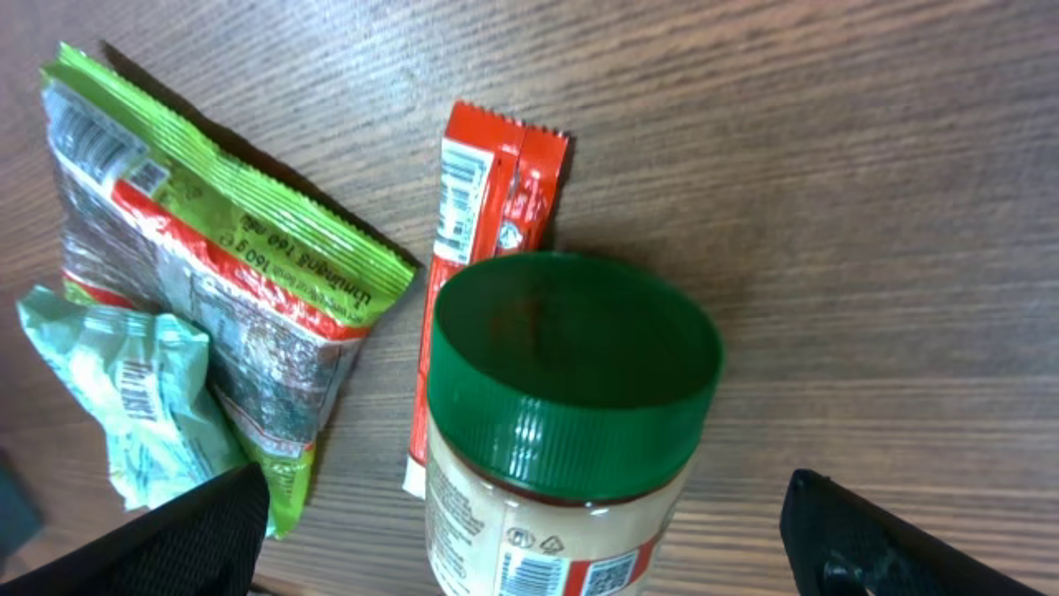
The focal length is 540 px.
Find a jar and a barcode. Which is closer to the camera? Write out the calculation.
Jar: pixel (579, 353), depth ≈ 10.8 cm
Barcode: pixel (465, 159), depth ≈ 14.7 cm
Compare the depths: 10.8 < 14.7
Closer: jar
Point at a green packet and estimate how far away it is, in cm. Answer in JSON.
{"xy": [196, 240], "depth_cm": 17.2}
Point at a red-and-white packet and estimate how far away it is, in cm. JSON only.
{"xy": [502, 154], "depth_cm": 14.4}
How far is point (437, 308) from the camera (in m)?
0.119
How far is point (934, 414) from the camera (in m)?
0.137
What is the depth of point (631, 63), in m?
0.127
